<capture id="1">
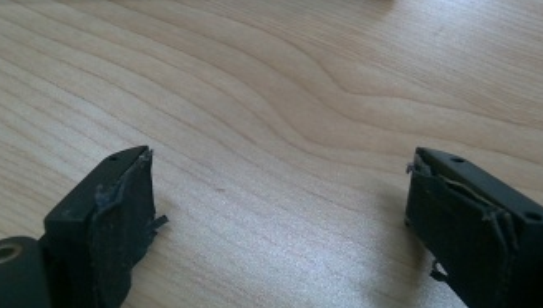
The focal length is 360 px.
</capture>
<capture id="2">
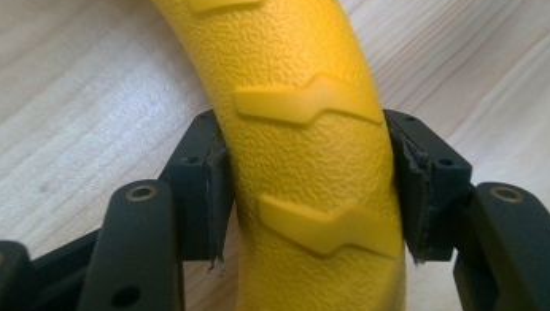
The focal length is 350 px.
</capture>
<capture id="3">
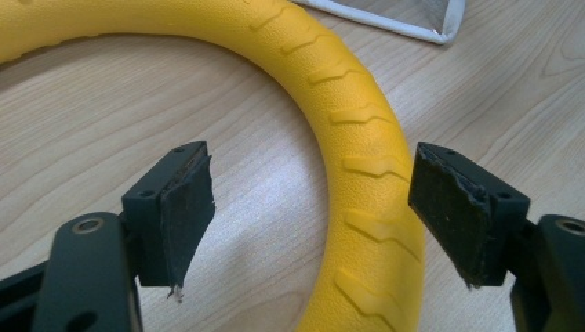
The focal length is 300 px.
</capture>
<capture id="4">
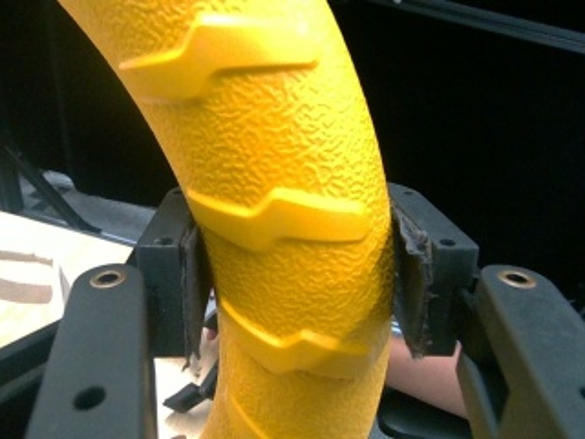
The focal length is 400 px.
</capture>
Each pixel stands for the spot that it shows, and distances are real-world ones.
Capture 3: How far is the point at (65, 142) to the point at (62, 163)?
13mm.
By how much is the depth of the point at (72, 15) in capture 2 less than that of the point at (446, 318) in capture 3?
20mm.
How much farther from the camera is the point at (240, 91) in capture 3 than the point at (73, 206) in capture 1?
120mm.
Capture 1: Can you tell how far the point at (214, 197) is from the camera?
125mm.
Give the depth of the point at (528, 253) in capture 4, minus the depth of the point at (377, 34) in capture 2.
1210mm.
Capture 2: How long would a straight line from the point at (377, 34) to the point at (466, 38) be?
46mm.
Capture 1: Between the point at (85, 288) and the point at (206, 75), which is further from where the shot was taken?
The point at (206, 75).
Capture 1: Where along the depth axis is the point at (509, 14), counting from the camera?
168mm.
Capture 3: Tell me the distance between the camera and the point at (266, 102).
184mm.
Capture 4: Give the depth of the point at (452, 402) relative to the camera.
453mm.
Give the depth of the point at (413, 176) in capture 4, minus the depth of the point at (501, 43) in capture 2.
1103mm.
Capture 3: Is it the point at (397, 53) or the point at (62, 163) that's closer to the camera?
The point at (62, 163).
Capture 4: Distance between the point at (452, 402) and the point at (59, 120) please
1524mm.
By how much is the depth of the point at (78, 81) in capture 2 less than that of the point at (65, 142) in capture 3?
44mm.
